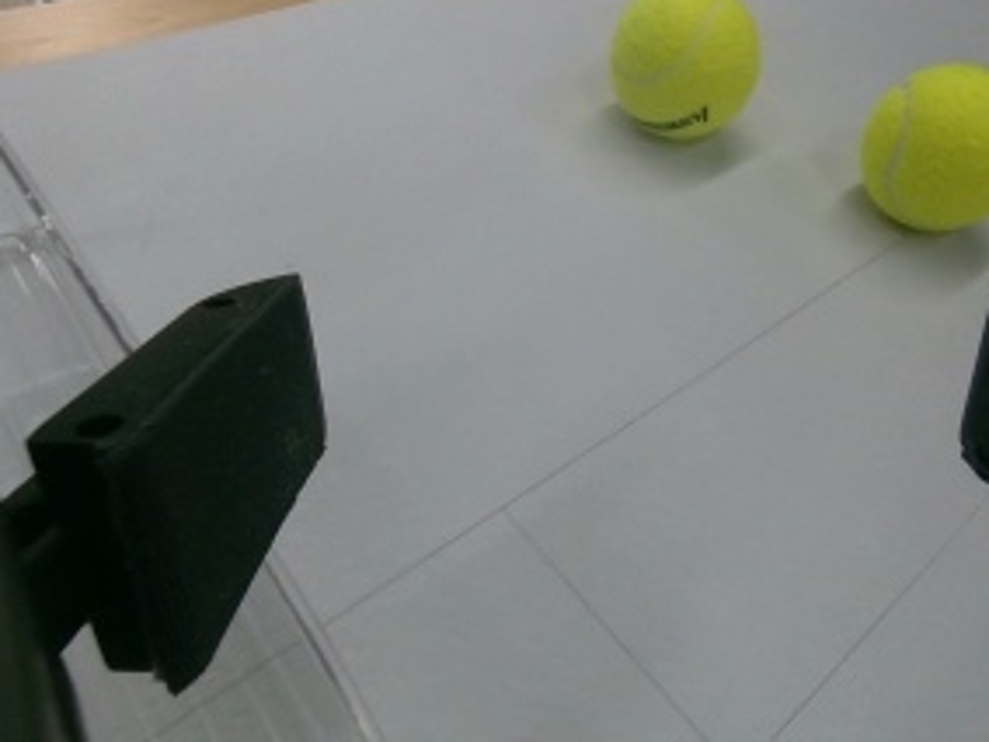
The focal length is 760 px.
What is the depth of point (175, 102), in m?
0.323
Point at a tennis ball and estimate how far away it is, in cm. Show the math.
Pixel: (952, 127)
Edge pixels: (947, 64), (947, 231)
Span in the image = 231 − 64 = 167 px
Actual span ≈ 6.5 cm
Distance from the camera = focal length × actual span / span in the image = 760 × 6.5 / 167 = 29.6 cm
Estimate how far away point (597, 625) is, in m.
0.198
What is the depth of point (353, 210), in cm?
29.1
